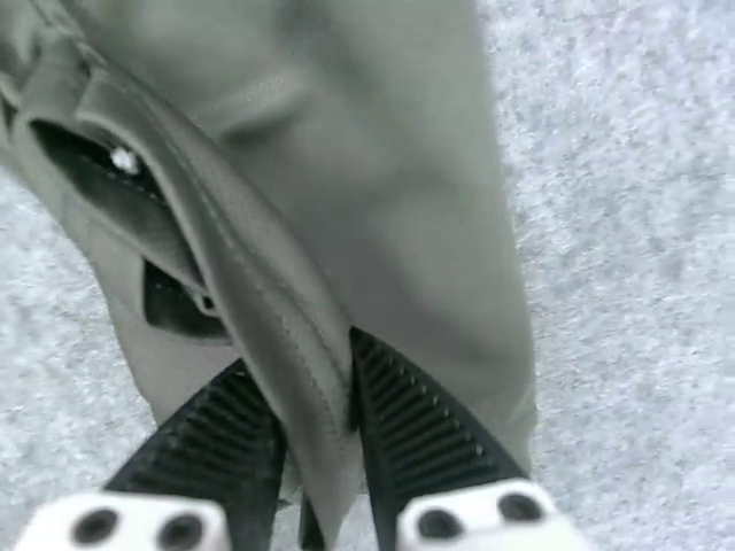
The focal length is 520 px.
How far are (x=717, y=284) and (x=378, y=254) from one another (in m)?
0.12

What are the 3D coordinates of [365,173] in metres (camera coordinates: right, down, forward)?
(0.001, -0.026, 0.144)

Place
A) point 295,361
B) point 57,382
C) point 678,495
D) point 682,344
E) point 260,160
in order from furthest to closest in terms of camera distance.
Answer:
point 678,495
point 682,344
point 57,382
point 260,160
point 295,361

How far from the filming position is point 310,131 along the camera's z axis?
137 mm

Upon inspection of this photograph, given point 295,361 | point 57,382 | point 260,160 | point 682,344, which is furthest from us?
point 682,344

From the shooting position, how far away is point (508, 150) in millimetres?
156

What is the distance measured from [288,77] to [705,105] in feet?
0.41

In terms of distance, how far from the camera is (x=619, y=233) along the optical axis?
0.17m

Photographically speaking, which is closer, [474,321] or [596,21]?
[596,21]

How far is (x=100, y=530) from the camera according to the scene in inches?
2.88

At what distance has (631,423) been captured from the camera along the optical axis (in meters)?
0.21

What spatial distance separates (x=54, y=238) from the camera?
148 mm

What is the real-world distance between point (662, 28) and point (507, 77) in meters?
0.05

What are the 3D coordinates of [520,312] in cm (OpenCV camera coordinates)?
(5.3, 1.4, 17.2)

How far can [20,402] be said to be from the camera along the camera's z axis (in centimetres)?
16.6

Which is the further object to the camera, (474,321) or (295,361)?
(474,321)

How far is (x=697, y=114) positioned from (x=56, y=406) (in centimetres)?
22.0

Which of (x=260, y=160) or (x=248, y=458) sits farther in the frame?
(x=260, y=160)

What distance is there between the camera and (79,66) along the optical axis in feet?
0.40

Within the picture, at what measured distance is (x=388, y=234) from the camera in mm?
152

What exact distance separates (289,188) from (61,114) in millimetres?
56

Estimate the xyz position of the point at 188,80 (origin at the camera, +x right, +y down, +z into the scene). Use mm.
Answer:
(-42, -46, 128)

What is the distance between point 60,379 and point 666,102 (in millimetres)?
204
